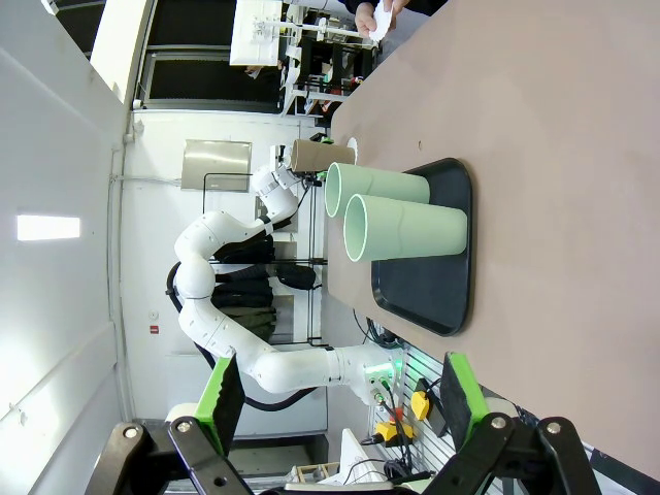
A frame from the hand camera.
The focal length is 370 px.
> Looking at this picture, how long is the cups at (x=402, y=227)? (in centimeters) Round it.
17 cm
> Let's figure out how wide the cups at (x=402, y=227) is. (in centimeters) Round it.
7 cm
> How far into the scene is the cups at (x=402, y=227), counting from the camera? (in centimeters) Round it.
45 cm
